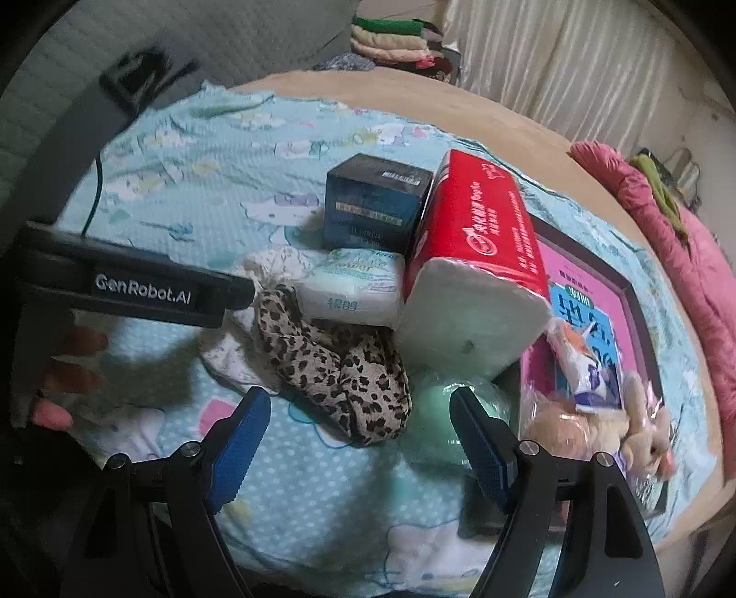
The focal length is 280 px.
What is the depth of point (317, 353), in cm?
15.1
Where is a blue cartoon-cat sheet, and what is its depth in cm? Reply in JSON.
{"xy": [218, 177], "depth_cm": 28.2}
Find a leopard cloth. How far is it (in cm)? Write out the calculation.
Location: (348, 368)
Opposite edges: (268, 290), (406, 419)
Span in the image = √((406 − 268)² + (419 − 290)²) = 189 px
Real span ≈ 10.1 cm
Depth = focal length × real span ÷ span in the image = 280 × 10.1 ÷ 189 = 15.0 cm
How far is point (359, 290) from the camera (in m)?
0.143
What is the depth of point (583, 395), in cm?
12.5
